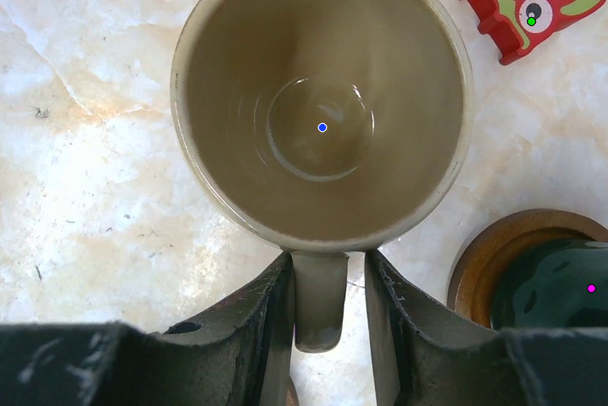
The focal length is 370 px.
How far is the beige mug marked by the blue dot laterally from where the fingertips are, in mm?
left: 5
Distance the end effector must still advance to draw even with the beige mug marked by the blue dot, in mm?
66
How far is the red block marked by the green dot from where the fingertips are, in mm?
154
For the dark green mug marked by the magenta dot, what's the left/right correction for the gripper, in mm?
right: 104
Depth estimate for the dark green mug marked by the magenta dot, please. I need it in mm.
144
